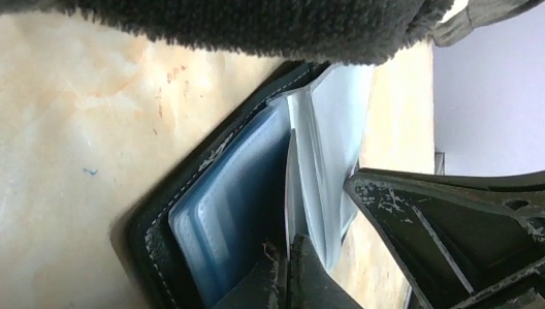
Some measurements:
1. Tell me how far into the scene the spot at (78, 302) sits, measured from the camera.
8.8 centimeters
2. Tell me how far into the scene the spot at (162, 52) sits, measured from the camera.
10.9 centimeters
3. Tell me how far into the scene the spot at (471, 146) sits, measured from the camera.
65.3 centimeters
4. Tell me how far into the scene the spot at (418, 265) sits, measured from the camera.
21.5 centimeters
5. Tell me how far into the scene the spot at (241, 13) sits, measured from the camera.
7.3 centimeters
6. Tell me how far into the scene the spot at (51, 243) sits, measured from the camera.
8.3 centimeters
